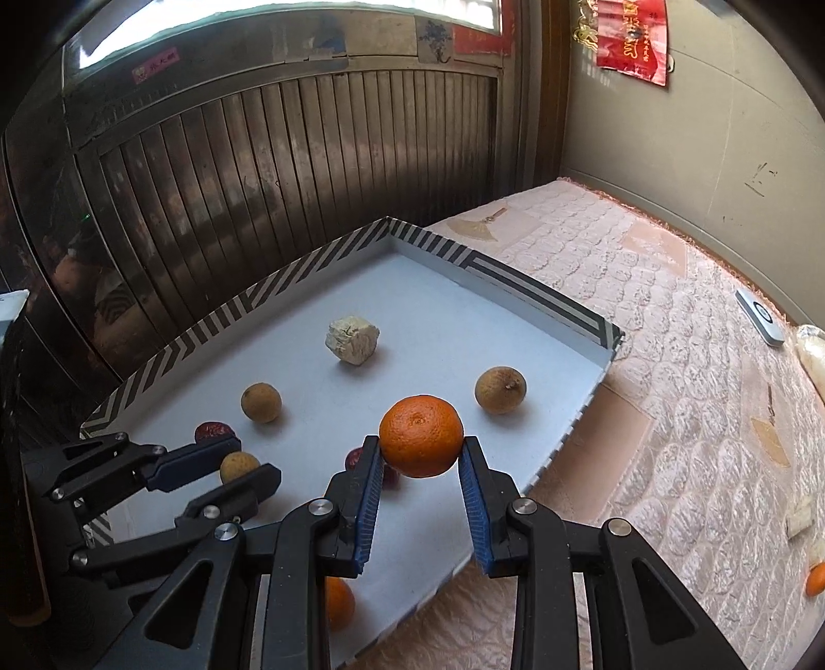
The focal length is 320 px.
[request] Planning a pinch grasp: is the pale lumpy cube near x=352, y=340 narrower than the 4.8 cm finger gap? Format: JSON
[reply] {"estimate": true}
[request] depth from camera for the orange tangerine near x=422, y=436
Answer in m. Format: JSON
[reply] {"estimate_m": 0.105}
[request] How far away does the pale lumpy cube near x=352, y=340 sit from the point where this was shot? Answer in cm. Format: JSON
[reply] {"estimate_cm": 18.5}
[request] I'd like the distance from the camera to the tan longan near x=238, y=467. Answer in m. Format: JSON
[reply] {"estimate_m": 0.129}
